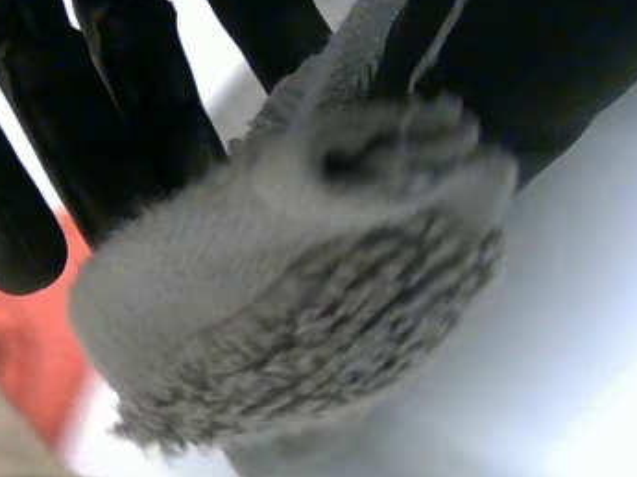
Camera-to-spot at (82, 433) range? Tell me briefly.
Looks like 35.6 centimetres.
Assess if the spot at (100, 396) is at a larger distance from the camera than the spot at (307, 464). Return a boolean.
True
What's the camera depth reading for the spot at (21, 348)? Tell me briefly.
The spot at (21, 348) sits about 38.9 centimetres away.
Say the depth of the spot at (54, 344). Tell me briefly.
38.8 centimetres or so.
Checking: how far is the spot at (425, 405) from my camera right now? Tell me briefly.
About 28.2 centimetres from the camera.
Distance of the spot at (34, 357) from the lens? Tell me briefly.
38.6 centimetres from the camera.
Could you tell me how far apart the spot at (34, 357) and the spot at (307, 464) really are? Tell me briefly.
About 18.3 centimetres, straight-line.
